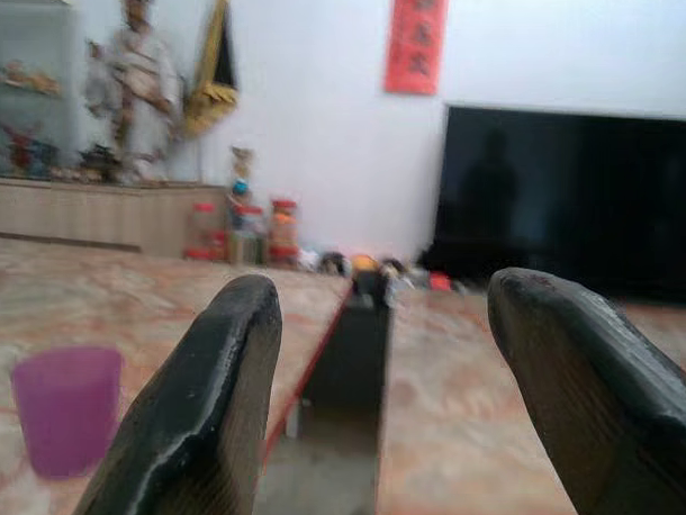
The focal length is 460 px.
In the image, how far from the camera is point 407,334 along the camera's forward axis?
770 mm

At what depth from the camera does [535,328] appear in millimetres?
84

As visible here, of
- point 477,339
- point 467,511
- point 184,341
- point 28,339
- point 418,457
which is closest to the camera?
point 184,341

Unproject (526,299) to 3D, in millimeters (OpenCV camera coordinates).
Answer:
(35, 8, 87)

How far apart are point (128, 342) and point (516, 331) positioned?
623 mm

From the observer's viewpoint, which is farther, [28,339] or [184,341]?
[28,339]

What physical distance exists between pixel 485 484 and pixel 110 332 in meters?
0.532

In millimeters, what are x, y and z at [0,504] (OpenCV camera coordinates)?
(-236, 170, 310)

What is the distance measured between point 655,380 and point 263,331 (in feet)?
0.198

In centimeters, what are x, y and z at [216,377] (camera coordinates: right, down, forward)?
(-1.7, 1.6, 6.2)

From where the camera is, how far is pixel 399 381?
57.6 centimetres

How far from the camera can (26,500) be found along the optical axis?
1.034ft

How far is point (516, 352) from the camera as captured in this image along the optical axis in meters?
0.094

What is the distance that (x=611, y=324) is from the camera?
0.071m

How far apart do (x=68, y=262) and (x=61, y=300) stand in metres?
0.296

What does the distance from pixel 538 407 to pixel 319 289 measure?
0.949m

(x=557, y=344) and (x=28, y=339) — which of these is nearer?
(x=557, y=344)

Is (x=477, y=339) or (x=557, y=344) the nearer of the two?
(x=557, y=344)

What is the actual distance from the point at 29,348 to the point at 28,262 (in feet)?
1.770

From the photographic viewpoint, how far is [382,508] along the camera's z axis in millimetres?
342

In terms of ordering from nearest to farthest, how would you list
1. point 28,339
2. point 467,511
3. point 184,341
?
point 184,341
point 467,511
point 28,339

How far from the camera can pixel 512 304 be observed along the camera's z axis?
0.305 feet

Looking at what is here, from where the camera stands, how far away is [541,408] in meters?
0.083
